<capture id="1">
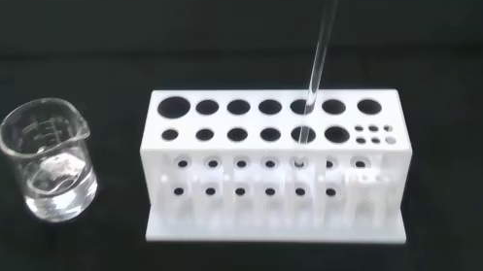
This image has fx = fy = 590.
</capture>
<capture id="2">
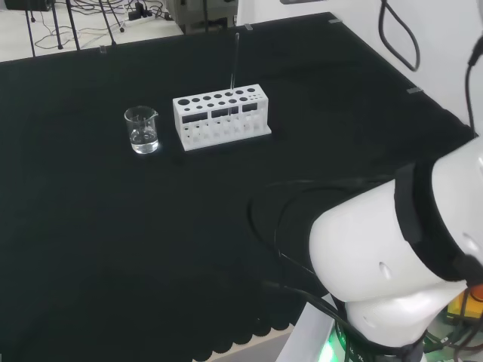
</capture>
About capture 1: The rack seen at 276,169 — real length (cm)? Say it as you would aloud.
twenty-three centimetres
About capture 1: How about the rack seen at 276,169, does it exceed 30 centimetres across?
no
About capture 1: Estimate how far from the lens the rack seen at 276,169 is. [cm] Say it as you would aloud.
fifty-one centimetres
